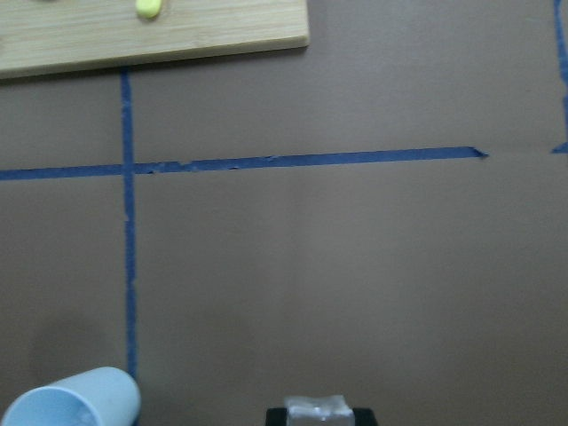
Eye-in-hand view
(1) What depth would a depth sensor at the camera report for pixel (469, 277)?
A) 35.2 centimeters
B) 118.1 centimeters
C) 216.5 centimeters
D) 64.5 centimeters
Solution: A)
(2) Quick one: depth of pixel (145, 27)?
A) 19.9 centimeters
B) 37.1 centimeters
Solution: B)
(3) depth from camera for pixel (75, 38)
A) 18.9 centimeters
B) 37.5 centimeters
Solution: B)
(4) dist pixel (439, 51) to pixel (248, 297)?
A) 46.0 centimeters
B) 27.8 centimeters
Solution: B)
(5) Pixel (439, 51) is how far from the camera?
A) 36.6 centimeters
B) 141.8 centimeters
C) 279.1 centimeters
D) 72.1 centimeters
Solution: A)
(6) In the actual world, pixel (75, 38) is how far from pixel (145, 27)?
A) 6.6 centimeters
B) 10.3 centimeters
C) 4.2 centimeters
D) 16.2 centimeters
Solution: A)
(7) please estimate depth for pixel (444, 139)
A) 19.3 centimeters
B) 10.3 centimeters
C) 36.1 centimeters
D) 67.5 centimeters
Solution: C)
